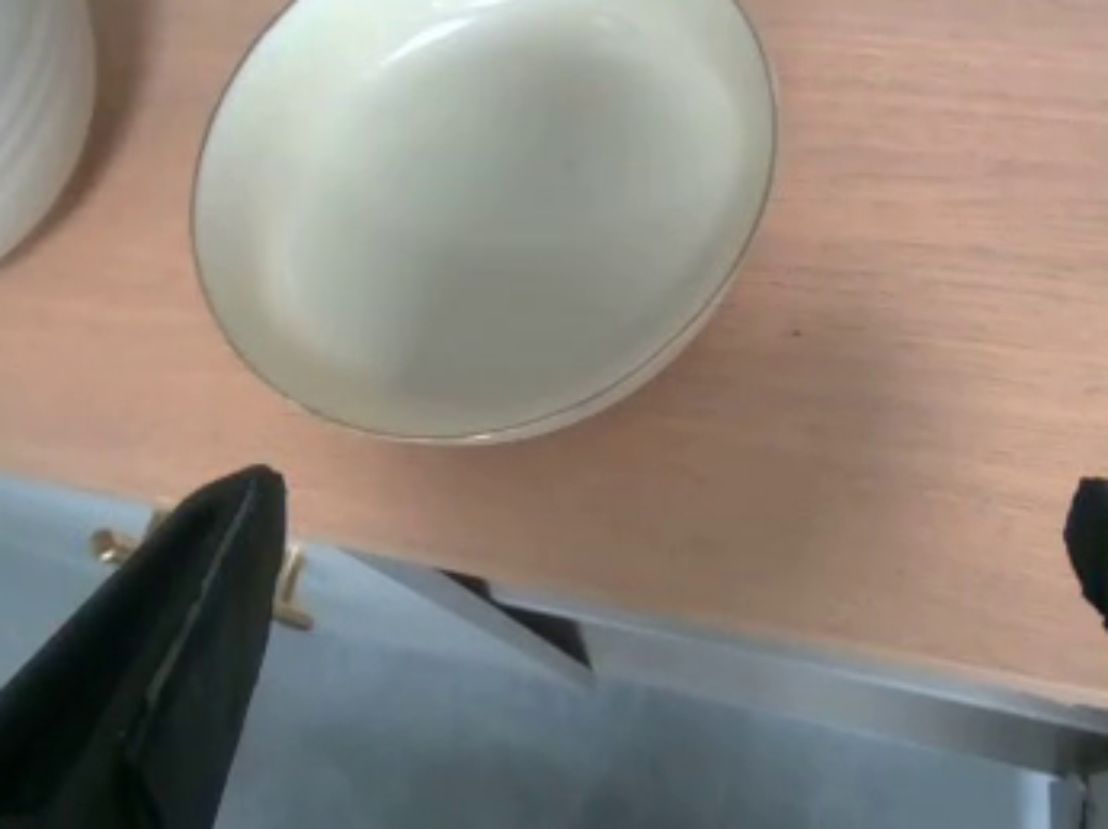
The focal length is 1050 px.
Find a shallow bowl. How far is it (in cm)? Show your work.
Location: (485, 180)
Edge pixels: (193, 200), (766, 200)
Span in the image = 766 - 193 = 573 px
Actual span ≈ 13.3 cm
Depth = focal length * actual span / span in the image = 1050 * 13.3 / 573 = 24.4 cm
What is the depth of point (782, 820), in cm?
95.0
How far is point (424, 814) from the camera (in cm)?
101.8
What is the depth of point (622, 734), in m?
0.998
